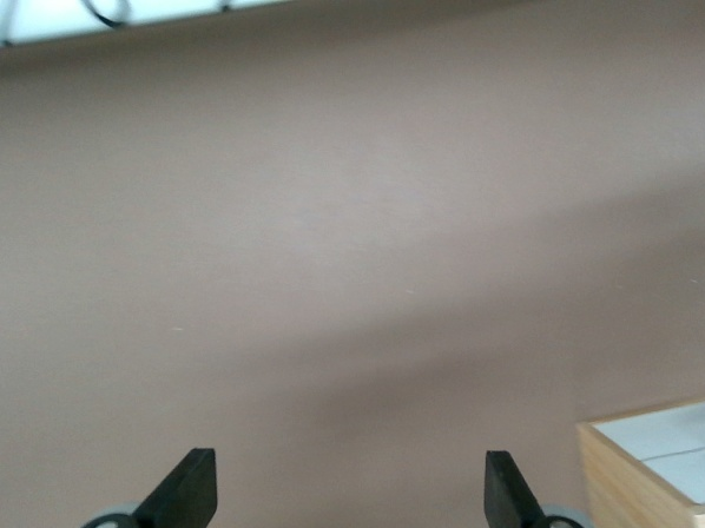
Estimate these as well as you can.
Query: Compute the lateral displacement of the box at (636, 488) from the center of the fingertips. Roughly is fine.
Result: Just about 26 cm right.
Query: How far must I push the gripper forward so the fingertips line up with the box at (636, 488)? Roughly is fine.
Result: Around 28 cm forward.
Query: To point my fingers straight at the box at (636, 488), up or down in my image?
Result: Down, as the camera sees it.
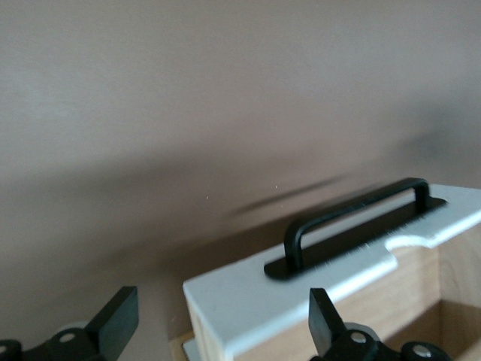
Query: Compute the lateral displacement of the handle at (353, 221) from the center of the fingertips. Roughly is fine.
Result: Just about 12 cm right.
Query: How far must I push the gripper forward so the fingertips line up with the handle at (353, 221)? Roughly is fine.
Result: Around 12 cm forward.
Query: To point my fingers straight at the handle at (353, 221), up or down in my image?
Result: Up, as the camera sees it.
